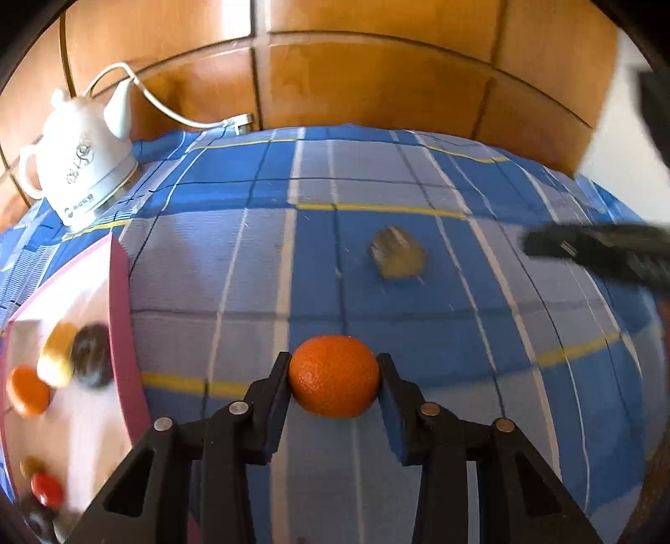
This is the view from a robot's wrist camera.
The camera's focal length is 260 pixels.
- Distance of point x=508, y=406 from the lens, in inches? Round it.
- 5 inches.
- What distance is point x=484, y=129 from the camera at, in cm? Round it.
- 36 centimetres.
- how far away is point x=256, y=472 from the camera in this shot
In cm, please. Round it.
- 10 centimetres.
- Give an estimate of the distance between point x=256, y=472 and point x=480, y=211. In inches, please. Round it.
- 12 inches.
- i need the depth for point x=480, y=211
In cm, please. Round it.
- 23 centimetres.
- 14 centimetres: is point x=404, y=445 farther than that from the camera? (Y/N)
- N.
